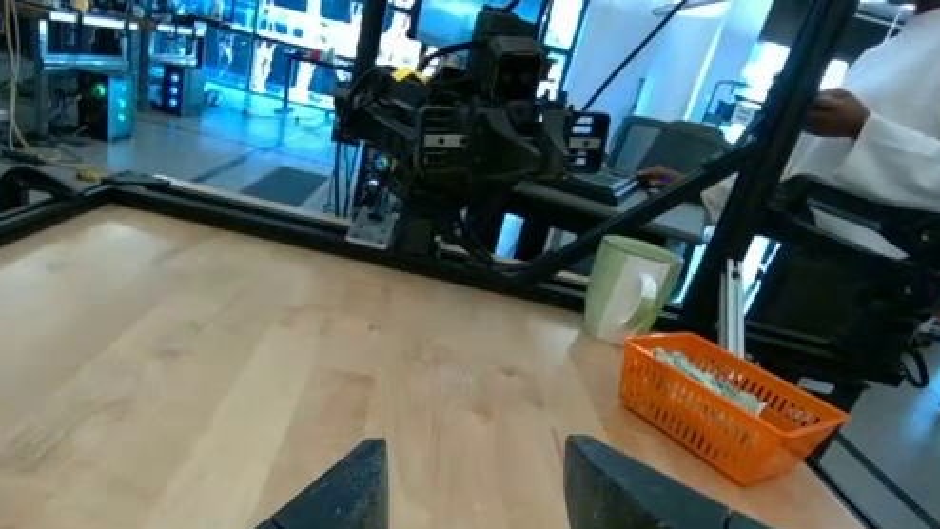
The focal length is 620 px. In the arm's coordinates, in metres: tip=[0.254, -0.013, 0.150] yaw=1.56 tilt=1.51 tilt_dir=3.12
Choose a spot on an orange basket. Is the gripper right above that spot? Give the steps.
Orange basket: pixel (750, 446)
Going straight down, the gripper lands: below the picture
Error right in the picture ~ 0.266 m
Error up in the picture ~ 0.286 m
Picture right, in the arm's axes = (cos(yaw), sin(yaw)) = (cos(1.56), sin(1.56)) = (0.011, 1.000)
Picture up, in the arm's axes = (-sin(yaw), cos(yaw)) = (-1.000, 0.011)
Move = error right * picture right + error up * picture up = 0.266 * (0.011, 1.000) + 0.286 * (-1.000, 0.011) = (-0.283, 0.269) m
New position = tip + move = (0.254, -0.013) + (-0.283, 0.269) = (-0.029, 0.256) m
Length of the move = sqrt((-0.283)**2 + 0.269**2) = 0.390 m
Lined up (within 0.02 m)? 0.390 >= 0.02, so no
